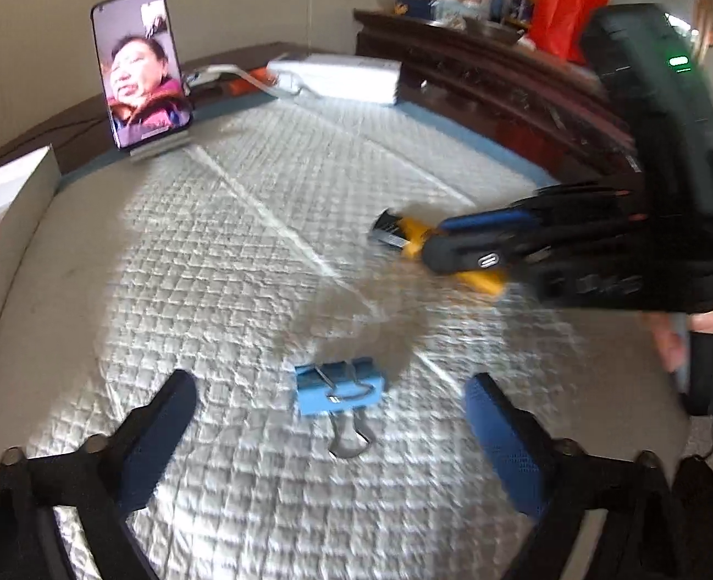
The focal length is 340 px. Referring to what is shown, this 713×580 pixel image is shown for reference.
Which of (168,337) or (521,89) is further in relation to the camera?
(521,89)

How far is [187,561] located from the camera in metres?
0.080

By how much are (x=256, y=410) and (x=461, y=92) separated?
724 mm

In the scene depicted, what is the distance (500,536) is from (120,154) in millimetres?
386

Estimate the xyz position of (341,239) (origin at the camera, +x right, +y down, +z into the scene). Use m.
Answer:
(-0.008, -0.028, 0.188)

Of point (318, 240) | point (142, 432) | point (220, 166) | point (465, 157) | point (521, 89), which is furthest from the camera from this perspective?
point (521, 89)

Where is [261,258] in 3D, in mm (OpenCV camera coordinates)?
(-50, -17, 175)

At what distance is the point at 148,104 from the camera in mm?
220

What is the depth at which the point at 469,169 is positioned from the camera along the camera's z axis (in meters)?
0.253

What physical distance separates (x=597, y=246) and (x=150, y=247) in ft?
0.727

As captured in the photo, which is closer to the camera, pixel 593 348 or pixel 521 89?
pixel 593 348

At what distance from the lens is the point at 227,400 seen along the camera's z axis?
12.4 cm

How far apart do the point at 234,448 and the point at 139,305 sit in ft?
0.293

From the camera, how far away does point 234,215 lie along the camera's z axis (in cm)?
19.6

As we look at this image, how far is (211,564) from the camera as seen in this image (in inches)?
3.19

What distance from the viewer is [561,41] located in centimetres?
61.4

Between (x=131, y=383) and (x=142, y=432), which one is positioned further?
(x=131, y=383)

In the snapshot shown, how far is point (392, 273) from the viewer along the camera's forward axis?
0.570 feet

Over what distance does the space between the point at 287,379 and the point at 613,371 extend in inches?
6.73

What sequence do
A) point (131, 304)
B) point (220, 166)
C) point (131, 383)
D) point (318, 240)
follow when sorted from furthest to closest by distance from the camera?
point (220, 166), point (318, 240), point (131, 304), point (131, 383)

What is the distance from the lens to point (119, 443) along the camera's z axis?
0.193ft

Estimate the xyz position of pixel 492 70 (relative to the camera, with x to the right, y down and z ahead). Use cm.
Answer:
(27.7, -42.7, 52.7)

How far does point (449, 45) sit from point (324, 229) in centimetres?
64.4
